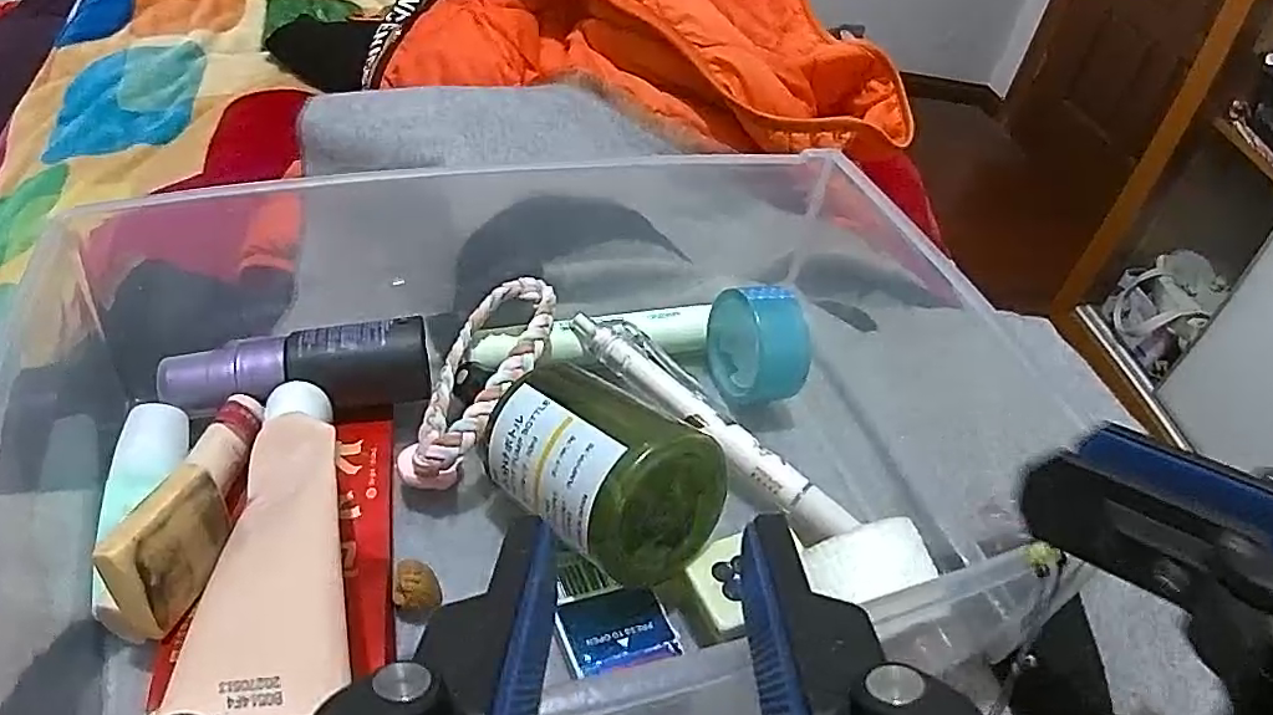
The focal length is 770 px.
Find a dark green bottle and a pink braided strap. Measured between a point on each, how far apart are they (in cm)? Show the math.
Dark green bottle: pixel (635, 489), depth ≈ 16.4 cm
Pink braided strap: pixel (448, 438), depth ≈ 19.3 cm
Gap across the image ≈ 5.0 cm
Depth gap = 19.3 - 16.4 = 2.9 cm
Distance = √(gap across the image² + depth gap²) = √(5.0² + 2.9²) = 5.8 cm
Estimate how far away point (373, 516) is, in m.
0.191
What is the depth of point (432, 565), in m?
0.193
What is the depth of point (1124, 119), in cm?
174.7
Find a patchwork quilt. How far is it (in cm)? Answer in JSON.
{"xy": [157, 85], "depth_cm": 47.5}
